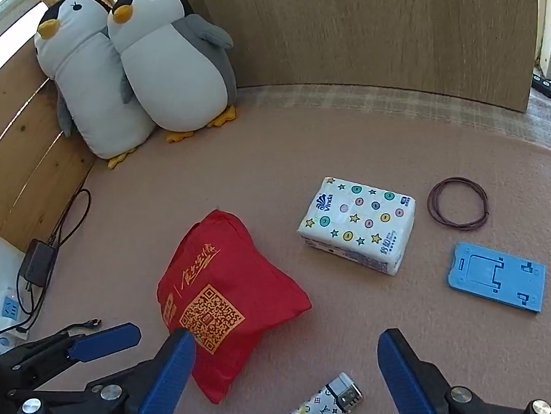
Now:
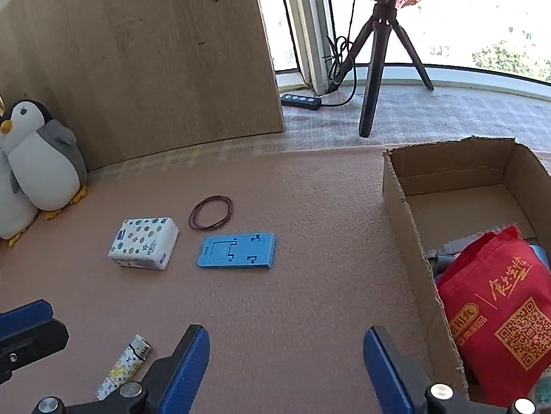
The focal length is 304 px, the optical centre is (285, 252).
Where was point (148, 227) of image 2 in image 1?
[378, 204]
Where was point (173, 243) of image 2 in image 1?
[408, 236]
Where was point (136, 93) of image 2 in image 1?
[338, 0]
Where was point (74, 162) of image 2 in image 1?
[223, 72]
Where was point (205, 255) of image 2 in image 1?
[460, 271]
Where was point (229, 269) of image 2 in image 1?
[490, 302]
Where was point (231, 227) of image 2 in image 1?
[490, 235]
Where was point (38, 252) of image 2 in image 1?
[153, 186]
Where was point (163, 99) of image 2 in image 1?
[379, 18]
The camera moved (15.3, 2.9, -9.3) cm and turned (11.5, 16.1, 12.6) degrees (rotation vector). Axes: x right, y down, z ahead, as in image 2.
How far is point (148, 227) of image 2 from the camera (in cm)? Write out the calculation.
Same point in image 1: (378, 204)
Lens distortion: too large to triangulate
Estimated depth ~ 31.0 cm
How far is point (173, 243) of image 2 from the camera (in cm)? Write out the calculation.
Same point in image 1: (408, 236)
Lens distortion: too large to triangulate
Estimated depth ~ 32.1 cm
